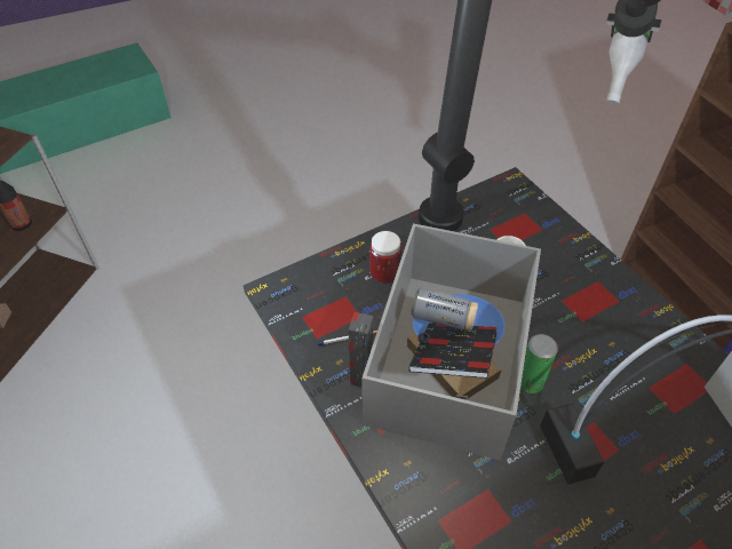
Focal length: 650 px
Input: What depth does the camera see the can seen at (538,363) at (cm)? Roughly is fine.
Output: 119
Input: Tell me the distance from the viewpoint to the jar seen at (444,309). Give it in cm. Roughly is fine.
Output: 124
Input: What's the range from the camera to point (474,340) (cm)? Roughly is fine.
Output: 122
Input: What is the direct line distance between the book seen at (455,351) and the jar seen at (444,309) (cm)? Roughly is fine.
Output: 9
Input: Could you estimate how far the book seen at (455,351) is from the camera (cm)? Roughly is fine.
Output: 118
Input: camera to point (364,384) distance pls
Give it in cm. Roughly is fine.
Output: 112
Input: If you measured from the camera, would point (370,467) or point (188,319) be closer?
Output: point (370,467)
Input: Let me check the distance from the can seen at (538,363) to point (364,384). Give it in cm. Roughly is fine.
Output: 33
